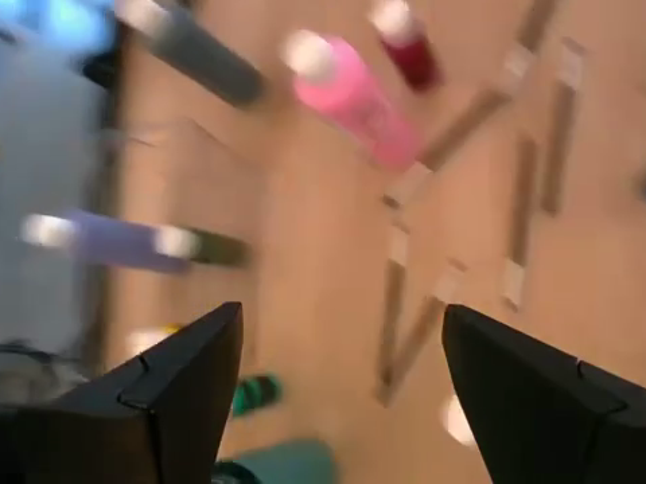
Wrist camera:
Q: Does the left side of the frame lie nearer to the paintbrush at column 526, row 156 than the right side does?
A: no
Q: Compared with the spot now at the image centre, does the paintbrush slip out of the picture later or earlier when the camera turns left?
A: earlier
